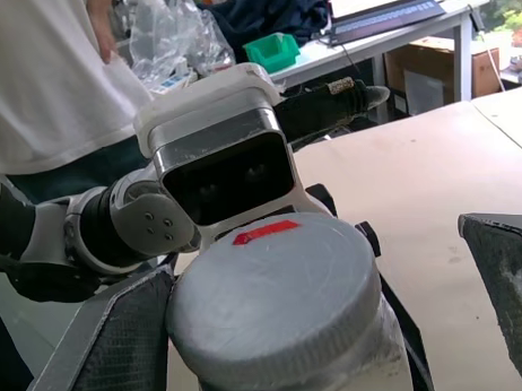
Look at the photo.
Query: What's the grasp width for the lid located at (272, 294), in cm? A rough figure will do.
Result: 4 cm
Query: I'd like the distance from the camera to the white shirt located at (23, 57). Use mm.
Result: 948 mm
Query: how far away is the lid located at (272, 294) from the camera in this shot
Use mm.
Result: 90 mm
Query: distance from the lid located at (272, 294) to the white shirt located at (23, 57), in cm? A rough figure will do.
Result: 109 cm
